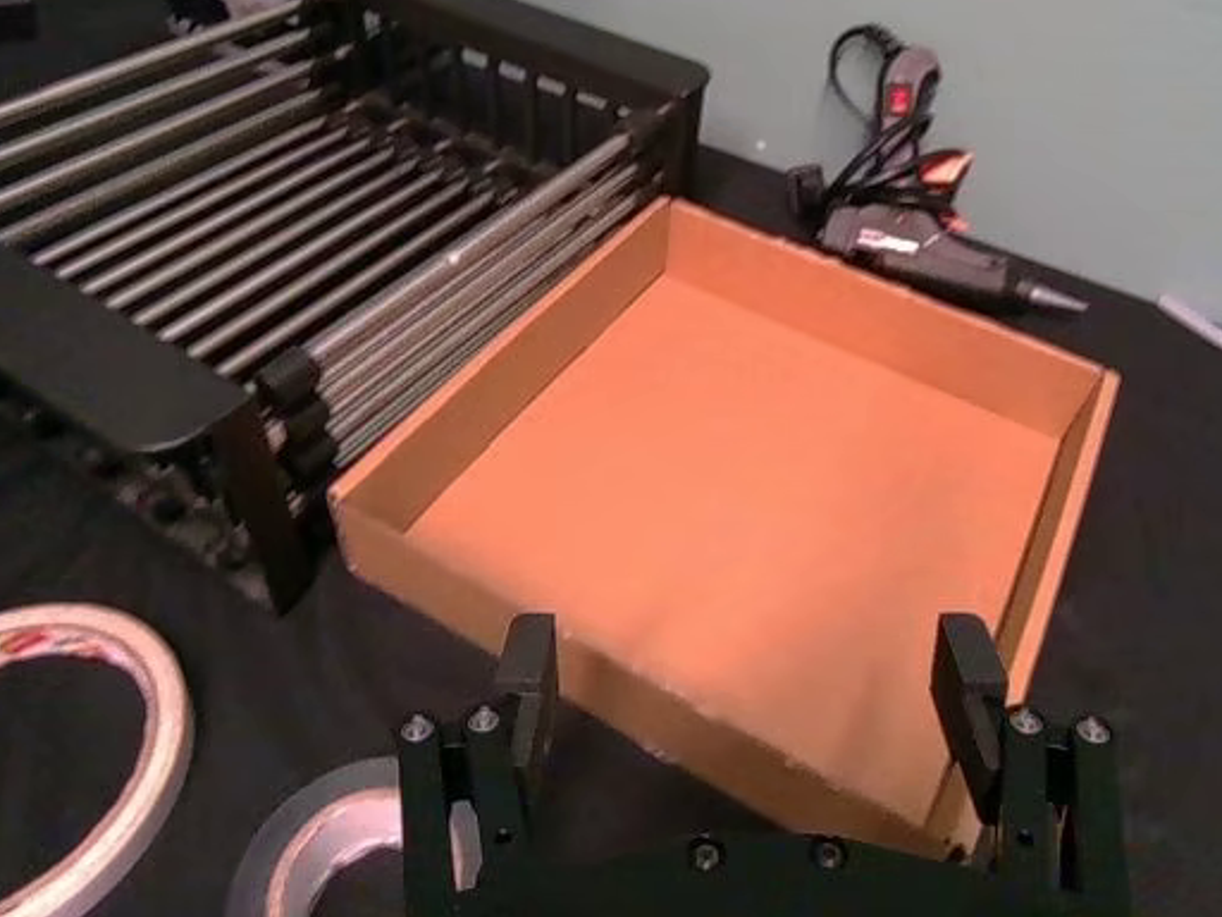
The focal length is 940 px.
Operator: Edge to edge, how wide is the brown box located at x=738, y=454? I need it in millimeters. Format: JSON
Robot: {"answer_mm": 202}
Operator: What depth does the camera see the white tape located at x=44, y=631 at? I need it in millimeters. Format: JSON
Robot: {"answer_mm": 271}
